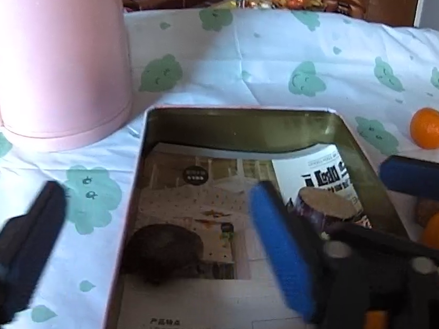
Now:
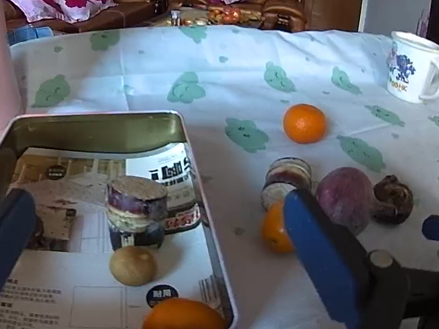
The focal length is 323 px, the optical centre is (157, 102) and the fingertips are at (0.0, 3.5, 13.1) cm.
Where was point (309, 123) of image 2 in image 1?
[438, 129]
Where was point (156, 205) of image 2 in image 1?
[352, 223]
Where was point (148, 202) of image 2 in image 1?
[346, 221]
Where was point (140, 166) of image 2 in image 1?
[289, 170]
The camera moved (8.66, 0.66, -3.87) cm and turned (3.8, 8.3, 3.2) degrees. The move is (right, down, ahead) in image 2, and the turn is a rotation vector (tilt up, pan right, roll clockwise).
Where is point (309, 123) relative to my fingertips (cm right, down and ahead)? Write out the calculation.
Same point in image 1: (438, 129)
Lens distortion: too large to triangulate
Depth by eye ≈ 29.9 cm
Right of the camera ≈ 15.2 cm
Down from the camera ≈ 2.1 cm
Offset = (right, down, depth) - fingertips = (15.2, 2.1, 29.9) - (0.0, 3.5, 13.1) = (15.2, -1.4, 16.8) cm
If I closed now, would that point be between the fingertips? no
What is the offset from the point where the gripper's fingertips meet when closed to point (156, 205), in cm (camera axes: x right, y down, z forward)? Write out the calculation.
Same point in image 1: (352, 223)
Lens distortion: too large to triangulate
Depth by eye ≈ 18.9 cm
Right of the camera ≈ 0.0 cm
Down from the camera ≈ 6.2 cm
Offset = (right, down, depth) - fingertips = (0.0, 6.2, 18.9) - (0.0, 3.5, 13.1) = (0.0, 2.7, 5.8) cm
If I closed now, would that point be between the fingertips? no
